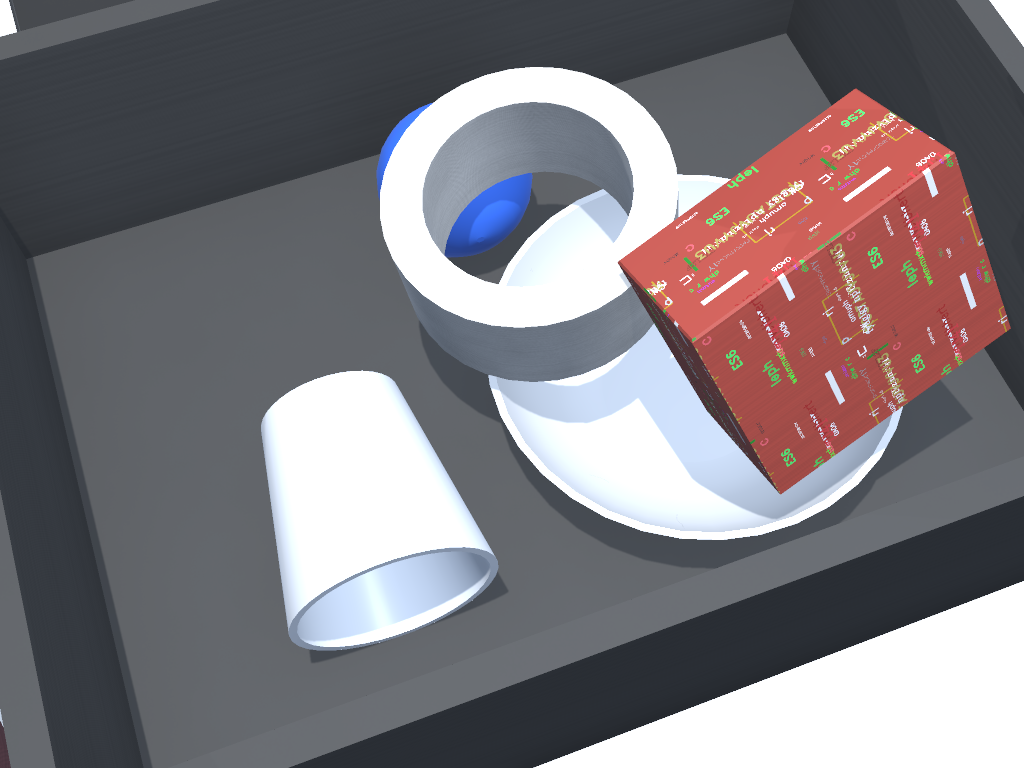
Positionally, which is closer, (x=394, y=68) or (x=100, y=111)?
(x=100, y=111)

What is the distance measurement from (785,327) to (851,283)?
0.025 meters

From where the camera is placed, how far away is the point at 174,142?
55.8cm

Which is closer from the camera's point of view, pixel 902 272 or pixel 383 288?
pixel 902 272

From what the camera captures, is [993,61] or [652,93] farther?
[652,93]

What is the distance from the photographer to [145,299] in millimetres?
576

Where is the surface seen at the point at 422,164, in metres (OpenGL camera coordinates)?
(-0.033, 0.080, -0.476)

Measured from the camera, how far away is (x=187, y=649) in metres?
0.500

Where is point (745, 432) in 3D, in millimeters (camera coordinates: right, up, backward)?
(77, -16, -432)

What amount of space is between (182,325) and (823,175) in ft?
0.948

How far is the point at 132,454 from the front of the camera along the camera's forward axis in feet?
1.771

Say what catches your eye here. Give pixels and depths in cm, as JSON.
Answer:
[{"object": "cup", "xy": [365, 516], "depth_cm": 44.4}]

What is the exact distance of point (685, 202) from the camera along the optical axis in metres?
0.559

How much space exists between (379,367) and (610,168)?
0.442 ft

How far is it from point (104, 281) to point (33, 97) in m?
0.097

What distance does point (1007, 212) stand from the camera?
0.509 meters

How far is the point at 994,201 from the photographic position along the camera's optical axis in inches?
20.29

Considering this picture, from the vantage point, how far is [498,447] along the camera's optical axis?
539mm
